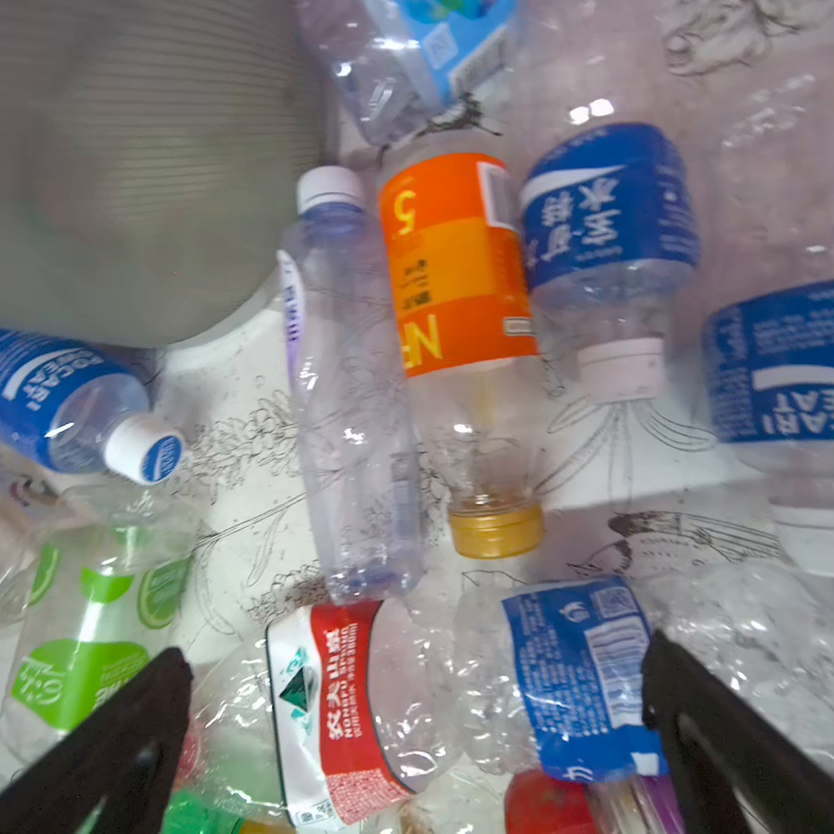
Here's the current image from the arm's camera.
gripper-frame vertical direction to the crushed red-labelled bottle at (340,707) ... Down.
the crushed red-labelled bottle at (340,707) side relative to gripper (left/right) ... Left.
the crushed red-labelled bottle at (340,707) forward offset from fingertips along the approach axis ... 6 cm.
